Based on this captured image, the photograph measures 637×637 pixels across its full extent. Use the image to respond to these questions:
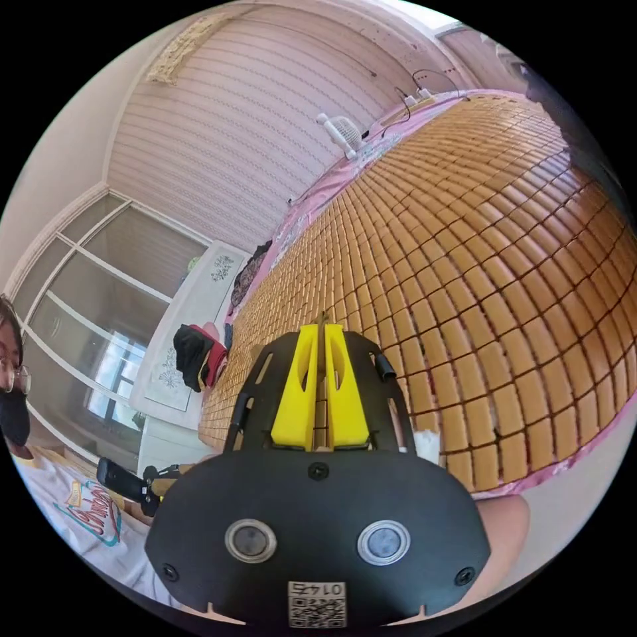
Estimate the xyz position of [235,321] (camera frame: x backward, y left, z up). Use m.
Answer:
(-1.271, 0.625, 0.026)

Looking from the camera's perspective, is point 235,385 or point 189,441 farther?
point 189,441

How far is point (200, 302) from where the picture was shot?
1563mm

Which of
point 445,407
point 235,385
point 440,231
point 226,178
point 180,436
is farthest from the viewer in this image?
point 226,178

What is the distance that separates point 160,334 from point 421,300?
70.97 inches

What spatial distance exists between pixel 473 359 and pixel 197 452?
1830mm

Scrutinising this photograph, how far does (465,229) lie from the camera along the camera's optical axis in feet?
0.601

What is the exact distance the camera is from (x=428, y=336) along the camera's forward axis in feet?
0.608

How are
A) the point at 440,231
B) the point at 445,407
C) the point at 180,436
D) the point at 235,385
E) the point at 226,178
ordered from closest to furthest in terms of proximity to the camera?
the point at 445,407, the point at 440,231, the point at 235,385, the point at 180,436, the point at 226,178

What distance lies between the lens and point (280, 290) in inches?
27.38

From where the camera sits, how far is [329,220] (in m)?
0.604

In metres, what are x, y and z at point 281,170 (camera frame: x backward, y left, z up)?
(-1.411, 0.388, 1.494)

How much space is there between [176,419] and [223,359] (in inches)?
30.64

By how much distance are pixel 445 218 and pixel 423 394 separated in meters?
0.249

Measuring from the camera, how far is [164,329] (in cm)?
126.8

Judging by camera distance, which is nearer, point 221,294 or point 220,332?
point 220,332

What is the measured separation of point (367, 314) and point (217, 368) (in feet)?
3.280

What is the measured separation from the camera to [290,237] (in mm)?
1015

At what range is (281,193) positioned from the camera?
5.297ft

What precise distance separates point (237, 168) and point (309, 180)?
0.742m

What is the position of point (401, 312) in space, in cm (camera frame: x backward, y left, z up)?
(-22.8, -10.4, 1.7)

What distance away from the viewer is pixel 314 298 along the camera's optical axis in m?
0.437

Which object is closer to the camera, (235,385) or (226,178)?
(235,385)
